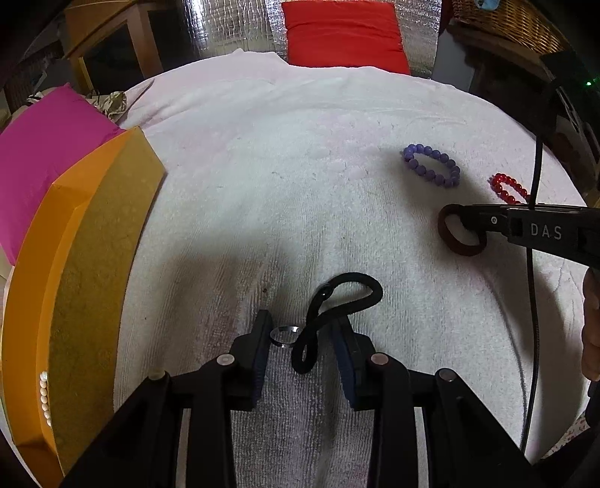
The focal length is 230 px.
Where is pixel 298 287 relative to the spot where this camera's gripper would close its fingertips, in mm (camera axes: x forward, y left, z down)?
(1, 0, -18)

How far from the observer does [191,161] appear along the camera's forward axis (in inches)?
8.56

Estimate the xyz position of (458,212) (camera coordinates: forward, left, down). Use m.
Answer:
(0.147, -0.124, -0.036)

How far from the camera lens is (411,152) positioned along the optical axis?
0.612 ft

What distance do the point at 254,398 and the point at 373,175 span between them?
177 millimetres

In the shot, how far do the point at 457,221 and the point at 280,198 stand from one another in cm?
13.9

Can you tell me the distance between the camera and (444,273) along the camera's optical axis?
0.416 ft

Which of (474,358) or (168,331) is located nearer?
(474,358)

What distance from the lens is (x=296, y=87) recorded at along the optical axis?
13.10 inches

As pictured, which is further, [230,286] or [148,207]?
[148,207]

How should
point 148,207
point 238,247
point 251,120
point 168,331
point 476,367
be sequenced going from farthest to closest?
point 251,120, point 148,207, point 238,247, point 168,331, point 476,367

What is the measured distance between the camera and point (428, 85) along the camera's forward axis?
1.214 ft

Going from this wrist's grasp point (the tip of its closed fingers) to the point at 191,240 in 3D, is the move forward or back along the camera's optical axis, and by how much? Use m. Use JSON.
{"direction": "forward", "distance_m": 0.028}

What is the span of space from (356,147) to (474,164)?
0.137 m

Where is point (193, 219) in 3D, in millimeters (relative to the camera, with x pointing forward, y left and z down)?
(170, 85, -31)

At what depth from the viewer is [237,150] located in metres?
0.217

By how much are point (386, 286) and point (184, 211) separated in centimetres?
16.6

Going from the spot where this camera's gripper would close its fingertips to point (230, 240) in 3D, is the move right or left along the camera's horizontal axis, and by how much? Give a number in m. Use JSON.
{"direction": "left", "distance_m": 0.047}

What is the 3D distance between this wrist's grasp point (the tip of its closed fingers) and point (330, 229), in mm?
61

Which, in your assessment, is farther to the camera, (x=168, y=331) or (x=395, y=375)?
(x=168, y=331)

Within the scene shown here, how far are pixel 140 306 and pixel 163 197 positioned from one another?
0.111m

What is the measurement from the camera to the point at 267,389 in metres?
0.104

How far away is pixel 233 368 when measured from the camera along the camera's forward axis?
75 millimetres

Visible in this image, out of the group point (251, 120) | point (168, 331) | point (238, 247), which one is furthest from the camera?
point (251, 120)

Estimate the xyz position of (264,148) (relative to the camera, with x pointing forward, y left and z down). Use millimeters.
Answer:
(214, 36, -111)

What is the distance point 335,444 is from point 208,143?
301mm

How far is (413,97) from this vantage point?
0.295 metres
